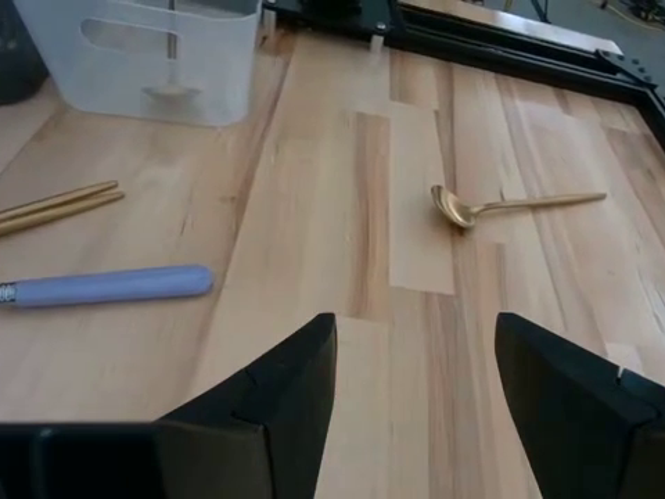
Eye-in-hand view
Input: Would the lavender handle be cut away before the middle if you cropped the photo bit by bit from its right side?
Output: No.
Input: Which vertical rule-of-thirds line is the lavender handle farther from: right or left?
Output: Right.
